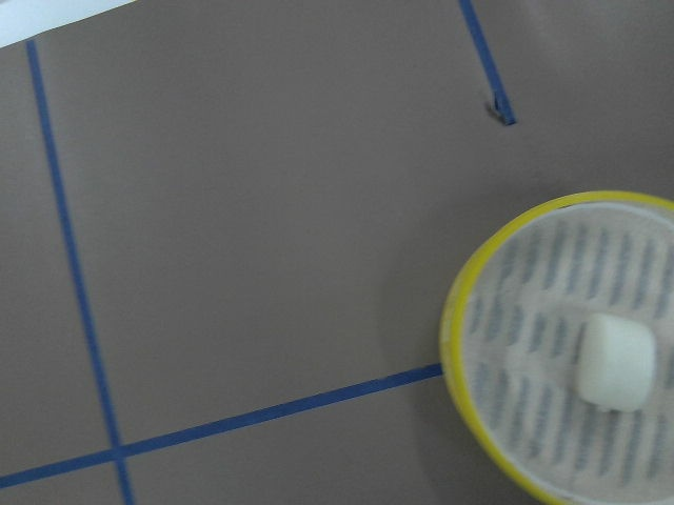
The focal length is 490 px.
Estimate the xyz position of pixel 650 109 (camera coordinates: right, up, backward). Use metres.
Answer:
(0.253, 0.118, -0.395)

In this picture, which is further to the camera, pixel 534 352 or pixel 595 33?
pixel 595 33

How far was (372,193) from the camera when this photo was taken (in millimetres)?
415

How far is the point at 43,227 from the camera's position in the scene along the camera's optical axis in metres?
0.44

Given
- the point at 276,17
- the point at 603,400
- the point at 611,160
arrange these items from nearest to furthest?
the point at 603,400 → the point at 611,160 → the point at 276,17

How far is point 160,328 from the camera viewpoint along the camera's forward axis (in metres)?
0.43

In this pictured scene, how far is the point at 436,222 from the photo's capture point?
408mm

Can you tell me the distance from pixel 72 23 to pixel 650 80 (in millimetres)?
509

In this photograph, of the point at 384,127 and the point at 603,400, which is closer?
the point at 603,400

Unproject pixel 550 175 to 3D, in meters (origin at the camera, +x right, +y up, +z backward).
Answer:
(0.174, 0.066, -0.401)

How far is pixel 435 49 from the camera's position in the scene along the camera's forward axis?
415 millimetres

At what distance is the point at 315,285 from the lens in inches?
16.34

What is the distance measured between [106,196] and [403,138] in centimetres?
26.7

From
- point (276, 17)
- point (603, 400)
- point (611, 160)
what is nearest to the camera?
point (603, 400)

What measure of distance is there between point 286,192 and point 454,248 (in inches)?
5.88

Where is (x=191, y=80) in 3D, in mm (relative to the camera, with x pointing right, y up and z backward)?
(-130, 156, -436)

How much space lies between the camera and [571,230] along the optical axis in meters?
0.35

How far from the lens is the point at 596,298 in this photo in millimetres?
347

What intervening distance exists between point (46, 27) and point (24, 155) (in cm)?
12.1

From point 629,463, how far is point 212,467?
12.56 inches

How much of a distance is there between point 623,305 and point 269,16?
0.37m

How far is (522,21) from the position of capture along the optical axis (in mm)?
410
